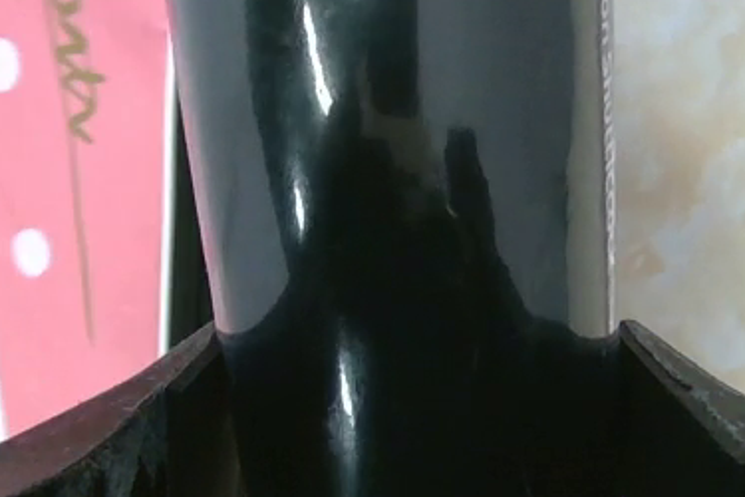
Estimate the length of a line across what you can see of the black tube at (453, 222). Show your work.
Real size ≈ 5.4 cm
Opposite edges: (204, 228), (607, 219)
Size in the image = √((607 − 204)² + (228 − 219)²) = 403 px
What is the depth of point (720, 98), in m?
0.184
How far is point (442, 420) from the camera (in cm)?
9.7
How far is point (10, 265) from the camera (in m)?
0.256
